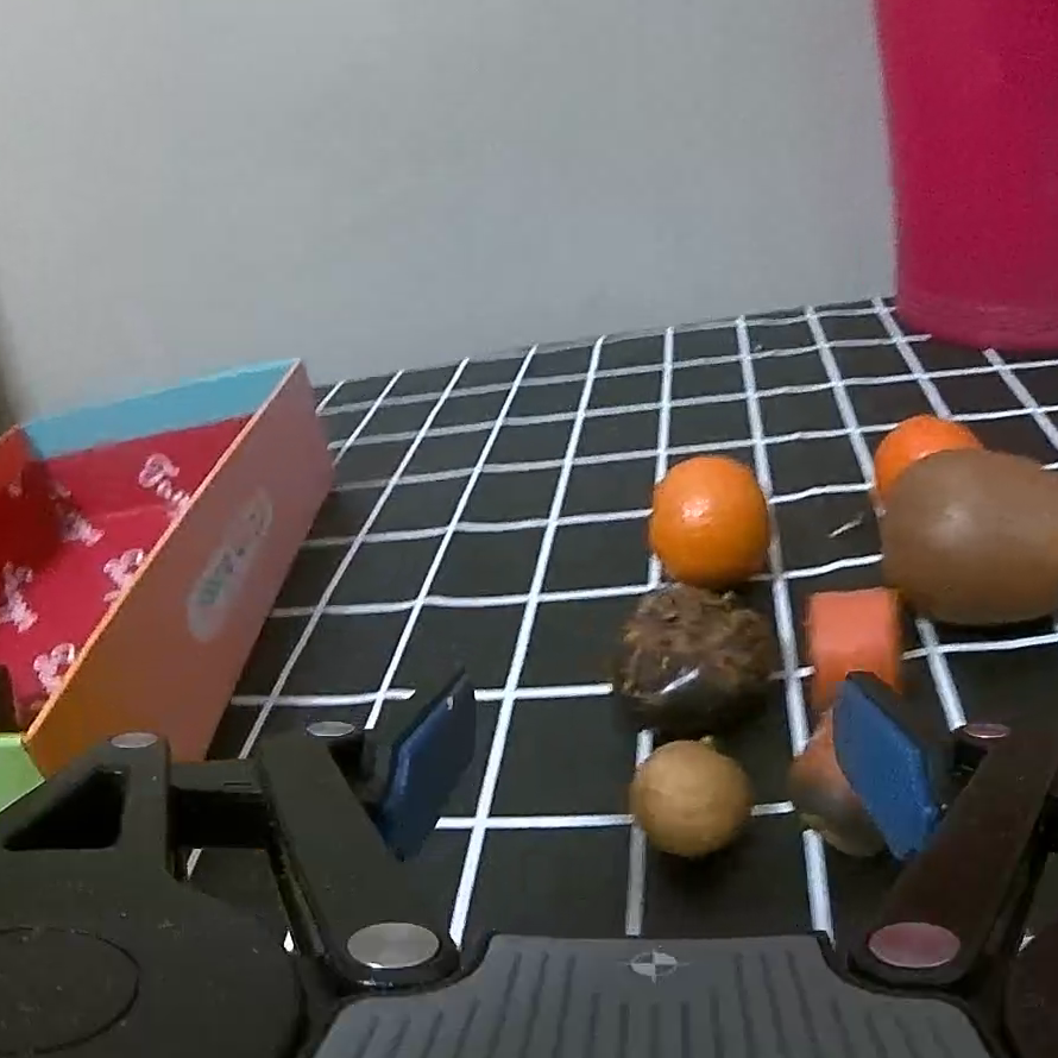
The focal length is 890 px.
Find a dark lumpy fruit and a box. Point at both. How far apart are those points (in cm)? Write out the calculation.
Dark lumpy fruit: pixel (698, 665), depth ≈ 21.0 cm
Box: pixel (117, 553), depth ≈ 34.5 cm
Difference in the image plane ≈ 25.1 cm
Depth difference = 34.5 - 21.0 = 13.5 cm
Total distance = √(difference in the image plane² + depth difference²) = √(25.1² + 13.5²) = 28.5 cm
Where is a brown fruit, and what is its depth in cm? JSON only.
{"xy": [982, 536], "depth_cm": 21.7}
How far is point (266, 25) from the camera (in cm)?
45.0
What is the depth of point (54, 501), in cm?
37.4
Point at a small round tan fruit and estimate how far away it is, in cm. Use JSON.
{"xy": [691, 799], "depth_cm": 17.2}
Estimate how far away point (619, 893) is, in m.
0.18
